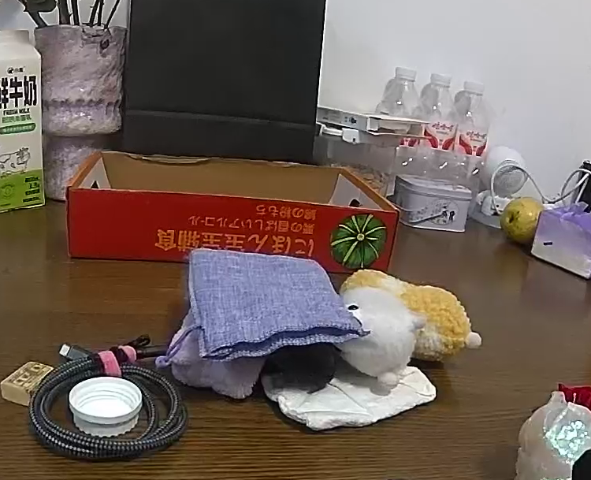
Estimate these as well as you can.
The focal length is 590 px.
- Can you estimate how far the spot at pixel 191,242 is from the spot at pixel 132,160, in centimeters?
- My estimate is 23.9 centimeters.
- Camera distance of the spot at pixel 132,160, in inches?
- It's roughly 29.3 inches from the lens.
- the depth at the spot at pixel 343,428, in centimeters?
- The depth is 33.8 centimeters.
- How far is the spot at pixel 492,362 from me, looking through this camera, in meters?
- The depth is 0.457 meters.
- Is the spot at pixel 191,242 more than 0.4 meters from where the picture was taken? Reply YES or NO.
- YES.
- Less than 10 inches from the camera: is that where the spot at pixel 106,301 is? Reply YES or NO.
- NO.
